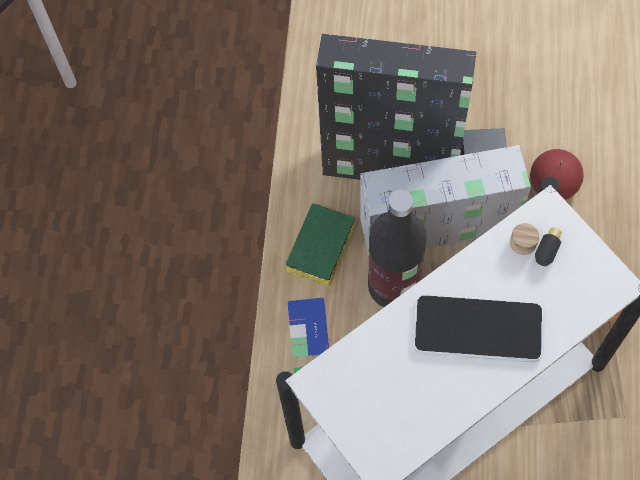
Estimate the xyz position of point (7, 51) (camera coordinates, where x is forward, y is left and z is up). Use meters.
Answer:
(2.923, 0.769, 0.464)

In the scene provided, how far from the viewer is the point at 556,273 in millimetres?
1410

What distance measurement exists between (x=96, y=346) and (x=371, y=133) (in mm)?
1180

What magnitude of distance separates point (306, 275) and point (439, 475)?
0.34 metres

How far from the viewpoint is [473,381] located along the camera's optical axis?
136.3 cm

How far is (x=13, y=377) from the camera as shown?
2.60 metres

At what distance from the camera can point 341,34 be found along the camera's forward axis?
6.267 ft

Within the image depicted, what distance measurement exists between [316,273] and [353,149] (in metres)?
0.19

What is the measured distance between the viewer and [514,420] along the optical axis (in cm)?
164.9

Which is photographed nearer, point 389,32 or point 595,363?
point 595,363

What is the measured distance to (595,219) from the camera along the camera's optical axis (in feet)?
5.82

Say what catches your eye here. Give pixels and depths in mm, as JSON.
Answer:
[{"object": "plug", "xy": [548, 247], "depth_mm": 1398}, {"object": "card", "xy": [308, 327], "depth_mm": 1722}]

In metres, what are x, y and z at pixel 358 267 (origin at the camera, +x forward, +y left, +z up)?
(1.756, -0.057, -0.041)

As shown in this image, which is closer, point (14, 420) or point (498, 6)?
point (498, 6)

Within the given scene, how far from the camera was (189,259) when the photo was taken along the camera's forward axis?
2.70 m

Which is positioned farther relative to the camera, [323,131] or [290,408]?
[323,131]

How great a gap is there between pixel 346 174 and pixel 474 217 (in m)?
0.22

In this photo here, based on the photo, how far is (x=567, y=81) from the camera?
186.5 cm
